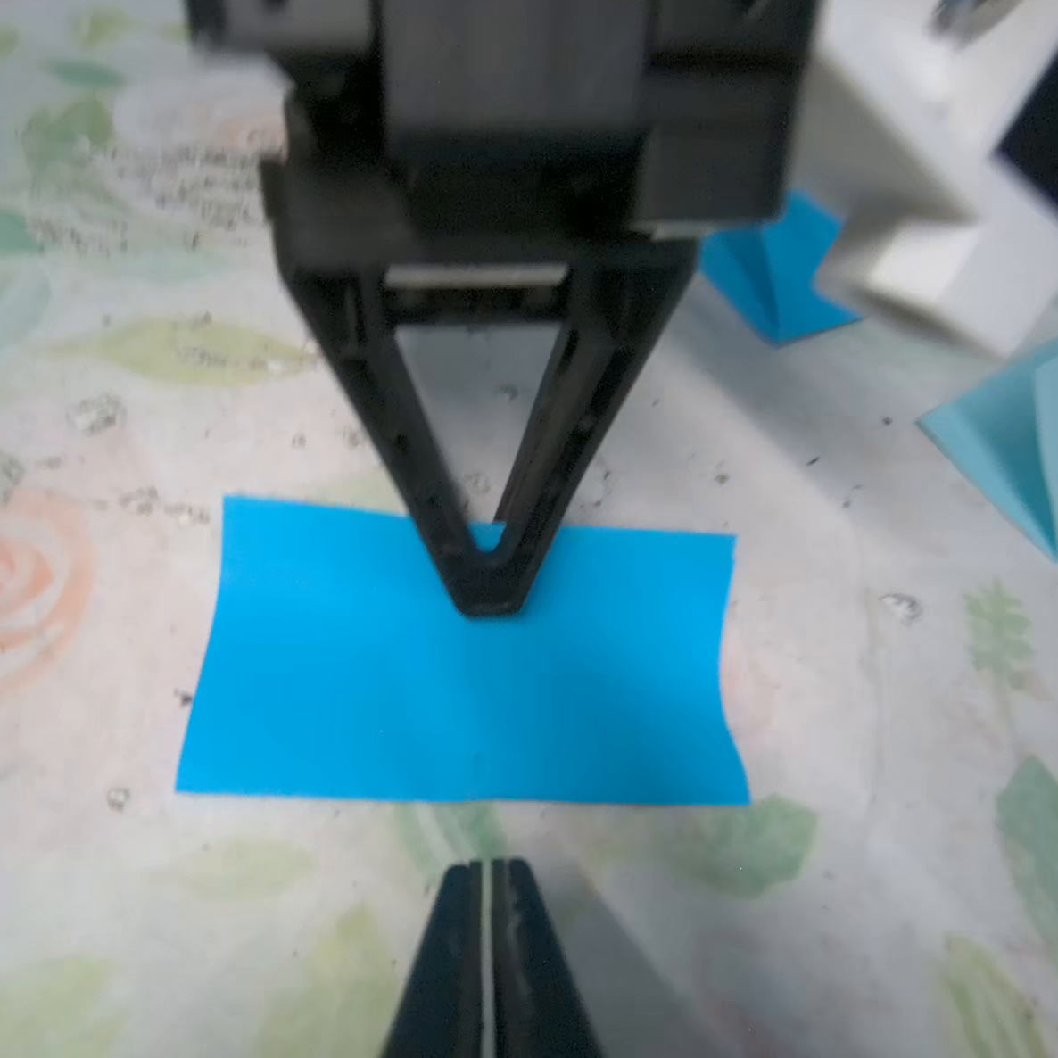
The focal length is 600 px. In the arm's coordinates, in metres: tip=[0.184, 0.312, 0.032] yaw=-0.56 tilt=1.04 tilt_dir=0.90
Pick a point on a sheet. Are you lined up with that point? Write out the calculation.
Sheet: at (458, 691)
Spot straight below the gripper: (476, 885)
Offset right in the picture ~ 0.000 m
Offset up in the picture ~ 0.036 m
Picture right, in the arm's axes = (cos(yaw), sin(yaw)) = (cos(-0.56), sin(-0.56)) = (0.847, -0.531)
Picture up, in the arm's axes = (-sin(yaw), cos(yaw)) = (0.531, 0.847)
Move = offset right * picture right + offset up * picture up = 0.000 * (0.847, -0.531) + 0.036 * (0.531, 0.847) = (0.019, 0.030) m
New position = tip + move = (0.184, 0.312) + (0.019, 0.030) = (0.203, 0.342) m
Distance to move = sqrt(0.019**2 + 0.030**2) = 0.036 m
Lined up (within 0.02 m)? 0.036 >= 0.02, so no
